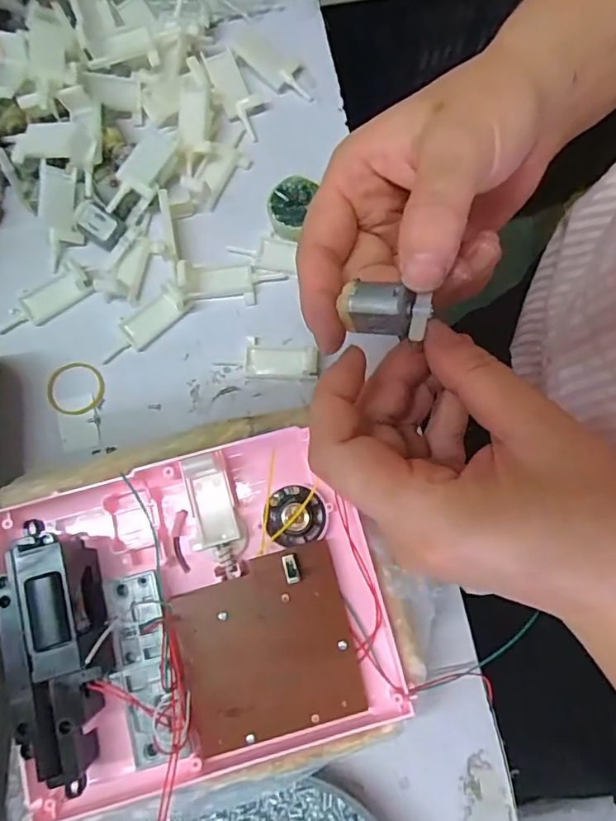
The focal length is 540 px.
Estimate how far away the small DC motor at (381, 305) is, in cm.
20.2
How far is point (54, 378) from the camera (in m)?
0.293
